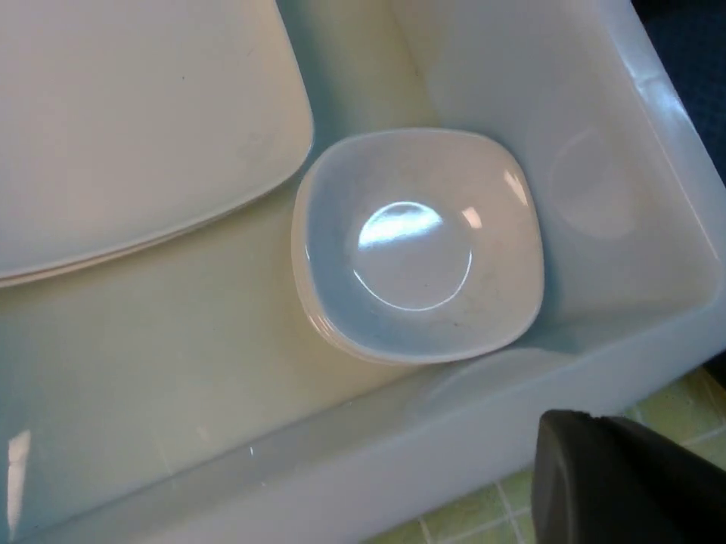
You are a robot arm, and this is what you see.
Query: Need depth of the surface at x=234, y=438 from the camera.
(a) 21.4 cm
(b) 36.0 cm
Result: b
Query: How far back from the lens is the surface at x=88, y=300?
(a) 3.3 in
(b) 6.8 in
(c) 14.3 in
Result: c
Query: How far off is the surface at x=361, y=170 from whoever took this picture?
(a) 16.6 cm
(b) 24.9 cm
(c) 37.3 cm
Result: c
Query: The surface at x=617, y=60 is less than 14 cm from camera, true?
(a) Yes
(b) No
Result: b
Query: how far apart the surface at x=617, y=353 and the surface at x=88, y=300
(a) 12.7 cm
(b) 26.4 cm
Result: b
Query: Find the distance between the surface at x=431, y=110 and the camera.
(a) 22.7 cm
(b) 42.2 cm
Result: b
